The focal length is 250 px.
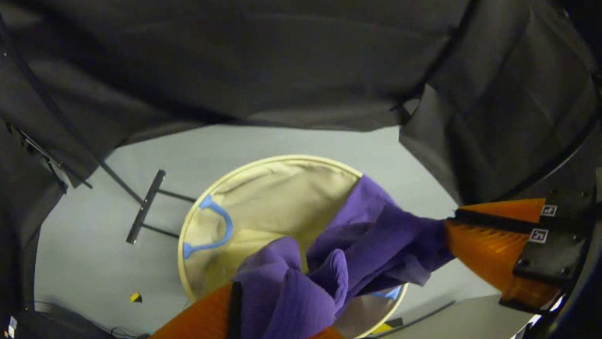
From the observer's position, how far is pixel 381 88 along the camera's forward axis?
838mm

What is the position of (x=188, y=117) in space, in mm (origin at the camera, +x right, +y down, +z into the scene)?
(-376, -203, 761)

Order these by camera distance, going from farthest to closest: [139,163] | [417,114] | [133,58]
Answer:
[417,114] > [139,163] > [133,58]

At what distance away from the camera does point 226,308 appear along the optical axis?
0.102 m

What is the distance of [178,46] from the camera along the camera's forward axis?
1.637 ft

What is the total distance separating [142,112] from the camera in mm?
663

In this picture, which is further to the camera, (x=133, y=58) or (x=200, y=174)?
(x=200, y=174)

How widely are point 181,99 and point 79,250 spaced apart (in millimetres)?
799

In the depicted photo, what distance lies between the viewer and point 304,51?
624mm

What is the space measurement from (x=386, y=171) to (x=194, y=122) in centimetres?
80.0

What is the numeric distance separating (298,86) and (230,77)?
219 mm

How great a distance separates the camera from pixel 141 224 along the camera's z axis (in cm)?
73.9

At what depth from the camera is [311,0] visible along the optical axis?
0.469 metres

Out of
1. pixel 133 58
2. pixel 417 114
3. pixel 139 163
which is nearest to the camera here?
pixel 133 58

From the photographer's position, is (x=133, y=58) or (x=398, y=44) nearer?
(x=133, y=58)

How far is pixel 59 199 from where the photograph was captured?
725mm

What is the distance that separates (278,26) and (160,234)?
33.06 inches

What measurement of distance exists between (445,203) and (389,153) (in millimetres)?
394

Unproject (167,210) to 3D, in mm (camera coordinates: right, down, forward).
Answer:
(-473, 174, 788)

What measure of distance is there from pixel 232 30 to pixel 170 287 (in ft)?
2.980

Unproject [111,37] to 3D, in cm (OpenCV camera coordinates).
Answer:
(-44.1, -38.0, 39.5)

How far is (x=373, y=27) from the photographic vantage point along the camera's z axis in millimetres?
584
